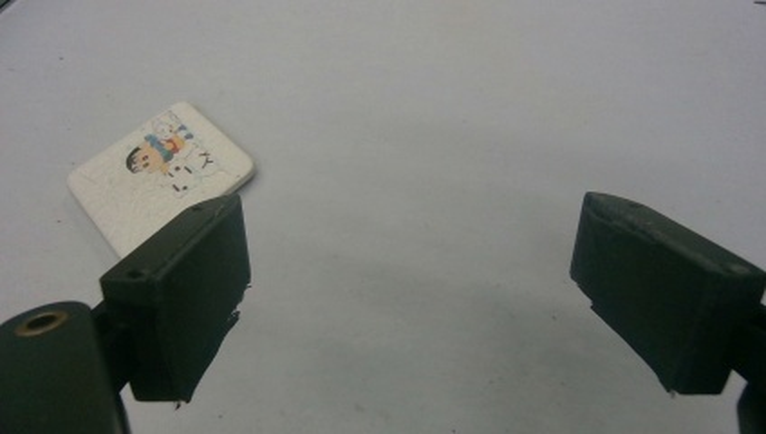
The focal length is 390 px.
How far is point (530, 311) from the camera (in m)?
0.125
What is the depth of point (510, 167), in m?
0.153
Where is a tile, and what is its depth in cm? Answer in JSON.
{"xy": [161, 178], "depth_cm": 15.3}
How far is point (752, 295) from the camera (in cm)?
6.2
